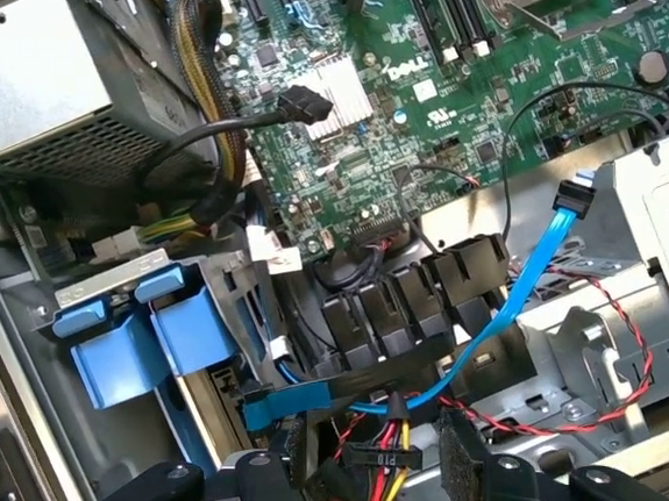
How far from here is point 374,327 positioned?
23.4 cm

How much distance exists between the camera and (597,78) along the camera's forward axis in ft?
0.998

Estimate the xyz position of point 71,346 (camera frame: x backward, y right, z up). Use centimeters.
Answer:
(-17.0, -9.8, -3.6)

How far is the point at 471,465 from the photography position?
108 mm

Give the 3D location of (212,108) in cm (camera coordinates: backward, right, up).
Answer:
(-22.4, -6.0, 7.0)

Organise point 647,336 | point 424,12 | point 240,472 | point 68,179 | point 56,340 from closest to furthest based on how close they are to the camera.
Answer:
point 240,472, point 56,340, point 68,179, point 647,336, point 424,12

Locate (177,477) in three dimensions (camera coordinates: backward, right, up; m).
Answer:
(-0.099, -0.034, -0.050)

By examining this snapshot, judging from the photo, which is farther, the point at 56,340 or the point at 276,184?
the point at 276,184

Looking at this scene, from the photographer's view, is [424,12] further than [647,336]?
Yes

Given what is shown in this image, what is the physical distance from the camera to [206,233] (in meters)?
0.258

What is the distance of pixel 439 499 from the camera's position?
0.649 feet

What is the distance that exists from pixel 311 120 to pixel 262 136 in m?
0.080

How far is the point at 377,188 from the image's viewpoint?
0.305 m

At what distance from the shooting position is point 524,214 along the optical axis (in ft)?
1.045

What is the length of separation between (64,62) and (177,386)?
13.2 centimetres

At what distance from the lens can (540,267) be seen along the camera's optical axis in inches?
7.45

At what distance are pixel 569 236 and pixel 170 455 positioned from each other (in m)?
0.274

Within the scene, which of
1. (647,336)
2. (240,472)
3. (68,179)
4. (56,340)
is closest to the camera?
(240,472)

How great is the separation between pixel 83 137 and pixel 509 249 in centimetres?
26.6

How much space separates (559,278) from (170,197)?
23.3 centimetres

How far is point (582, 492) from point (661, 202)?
0.610 feet

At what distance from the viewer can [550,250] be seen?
189mm
